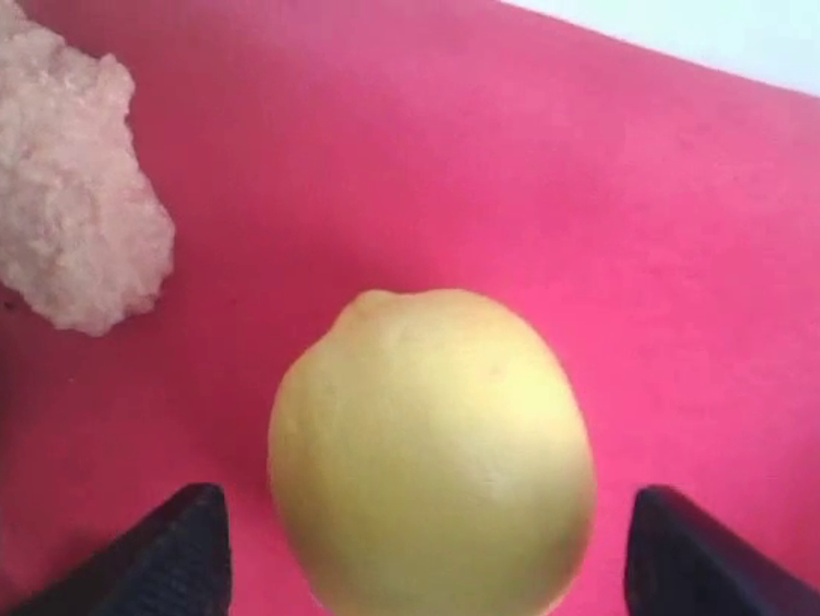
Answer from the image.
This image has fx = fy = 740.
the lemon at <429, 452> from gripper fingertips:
20 millimeters.
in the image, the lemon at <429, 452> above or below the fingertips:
Above.
